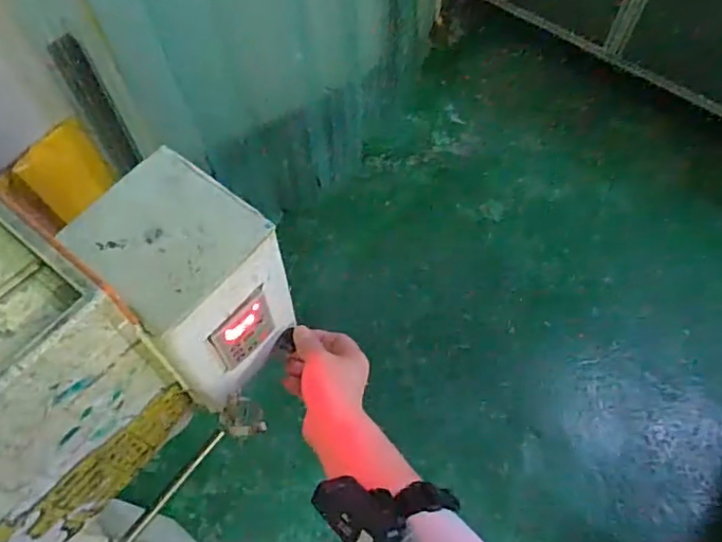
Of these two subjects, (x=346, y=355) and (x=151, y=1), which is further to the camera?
(x=151, y=1)

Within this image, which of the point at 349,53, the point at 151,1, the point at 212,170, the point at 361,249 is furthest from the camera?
the point at 361,249

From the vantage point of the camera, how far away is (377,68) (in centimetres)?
155.6

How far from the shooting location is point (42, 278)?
39.8cm

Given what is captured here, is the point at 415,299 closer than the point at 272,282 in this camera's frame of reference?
No

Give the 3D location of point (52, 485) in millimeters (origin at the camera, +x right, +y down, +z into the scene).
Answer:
(-237, 165, 458)

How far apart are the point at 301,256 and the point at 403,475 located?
121.9cm

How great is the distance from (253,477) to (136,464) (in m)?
0.828

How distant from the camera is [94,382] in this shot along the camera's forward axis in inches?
16.82

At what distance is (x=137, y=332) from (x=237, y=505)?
1001mm

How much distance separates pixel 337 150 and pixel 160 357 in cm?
114.7

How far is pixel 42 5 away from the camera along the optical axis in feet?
2.791

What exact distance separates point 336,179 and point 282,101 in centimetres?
32.0

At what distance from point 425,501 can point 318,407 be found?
134 mm

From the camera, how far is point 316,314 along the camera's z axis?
1647mm

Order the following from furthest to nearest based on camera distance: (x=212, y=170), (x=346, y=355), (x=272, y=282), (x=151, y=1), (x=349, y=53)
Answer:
(x=349, y=53), (x=212, y=170), (x=151, y=1), (x=346, y=355), (x=272, y=282)

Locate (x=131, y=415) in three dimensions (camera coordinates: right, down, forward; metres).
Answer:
(-0.191, 0.121, 0.498)

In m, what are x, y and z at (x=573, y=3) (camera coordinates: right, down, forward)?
(0.633, -0.798, 1.781)

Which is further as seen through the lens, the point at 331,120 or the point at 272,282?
the point at 331,120

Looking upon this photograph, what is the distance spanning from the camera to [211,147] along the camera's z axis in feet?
4.052

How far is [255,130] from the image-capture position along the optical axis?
1.301 metres

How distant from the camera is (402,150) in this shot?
1861mm

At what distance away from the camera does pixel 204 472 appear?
1.331m
